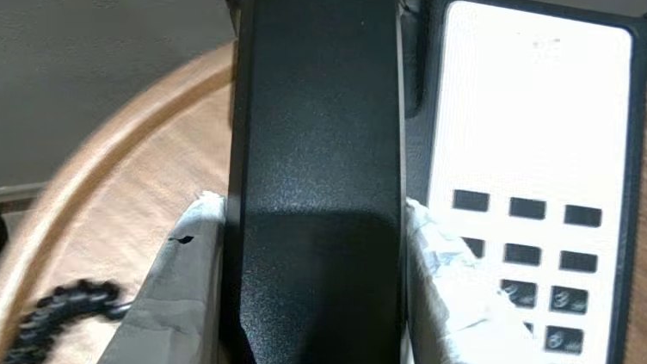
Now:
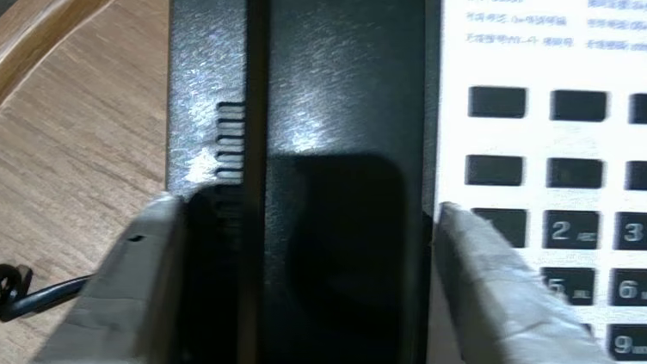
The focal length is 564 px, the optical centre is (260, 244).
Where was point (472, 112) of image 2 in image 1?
[453, 205]
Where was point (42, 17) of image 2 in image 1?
[157, 107]
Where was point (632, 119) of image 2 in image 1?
[564, 221]
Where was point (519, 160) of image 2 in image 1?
[482, 242]
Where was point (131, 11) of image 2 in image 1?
[219, 107]
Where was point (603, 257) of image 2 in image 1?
[538, 316]
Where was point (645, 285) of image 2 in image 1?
[568, 339]
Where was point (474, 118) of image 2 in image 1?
[454, 209]
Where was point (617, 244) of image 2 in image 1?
[549, 308]
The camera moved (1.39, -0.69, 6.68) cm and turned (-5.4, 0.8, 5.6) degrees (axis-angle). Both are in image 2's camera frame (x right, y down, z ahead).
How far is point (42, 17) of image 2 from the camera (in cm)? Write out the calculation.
Match in image 1: (157, 107)
Lens distortion: small
With the camera's turn undone = (157, 107) rotated by (5.4, -0.8, -5.6) degrees = (130, 60)
Parallax in x = 130 - 42 = 88 px
Pixels from centre = 130 - 260 = -130 px
Depth = (focal length * move right - pixels from centre * move ahead) / parallax = (564 * 1.39 - (-130) * 6.68) / 88 = (783.96 - (-868.4)) / 88 = 1652.36 / 88 = 18.8 cm
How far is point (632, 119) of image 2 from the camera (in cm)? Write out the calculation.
Match in image 1: (564, 221)
Lens distortion: small
With the camera's turn undone = (564, 221) rotated by (5.4, -0.8, -5.6) degrees = (551, 138)
Parallax in x = 551 - 632 = -81 px
Pixels from centre = 551 - 260 = 291 px
Depth = (focal length * move right - pixels from centre * move ahead) / parallax = (564 * 1.39 - 291 * 6.68) / (-81) = (783.96 - 1943.88) / (-81) = -1159.92 / (-81) = 14.3 cm
